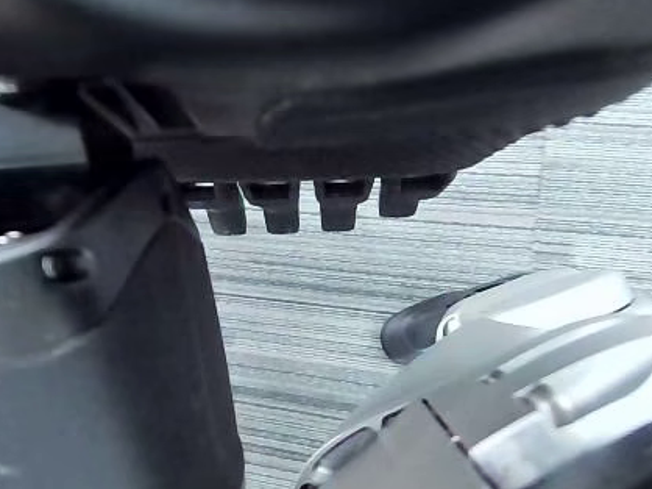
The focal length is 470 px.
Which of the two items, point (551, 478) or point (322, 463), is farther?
point (322, 463)

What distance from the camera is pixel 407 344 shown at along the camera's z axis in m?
0.503

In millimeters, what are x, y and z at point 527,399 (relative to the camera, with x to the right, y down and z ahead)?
(39, 30, 92)

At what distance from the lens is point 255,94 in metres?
0.052

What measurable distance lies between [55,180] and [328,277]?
1.689 ft

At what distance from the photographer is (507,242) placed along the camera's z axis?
54.7 centimetres

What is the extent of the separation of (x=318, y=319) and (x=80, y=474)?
513mm

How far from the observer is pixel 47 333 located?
0.143ft

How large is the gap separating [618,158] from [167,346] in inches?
23.81

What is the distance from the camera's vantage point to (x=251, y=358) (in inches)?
21.89

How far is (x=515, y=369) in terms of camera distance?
0.101m

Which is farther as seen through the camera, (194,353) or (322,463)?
(322,463)

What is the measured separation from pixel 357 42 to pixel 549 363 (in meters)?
0.079

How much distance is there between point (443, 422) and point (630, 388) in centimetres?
4.2

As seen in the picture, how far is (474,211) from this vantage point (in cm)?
55.7

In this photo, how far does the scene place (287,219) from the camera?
0.129 meters

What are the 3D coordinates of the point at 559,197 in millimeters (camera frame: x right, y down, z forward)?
(254, -49, 549)

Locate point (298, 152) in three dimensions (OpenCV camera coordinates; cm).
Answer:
(-0.4, -1.4, 7.3)

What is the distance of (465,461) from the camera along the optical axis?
0.282ft

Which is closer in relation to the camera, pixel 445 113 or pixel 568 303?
pixel 445 113

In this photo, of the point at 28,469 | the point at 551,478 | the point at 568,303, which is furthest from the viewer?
the point at 568,303

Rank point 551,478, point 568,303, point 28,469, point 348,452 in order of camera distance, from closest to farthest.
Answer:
point 28,469, point 551,478, point 348,452, point 568,303

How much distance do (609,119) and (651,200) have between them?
9.8 cm
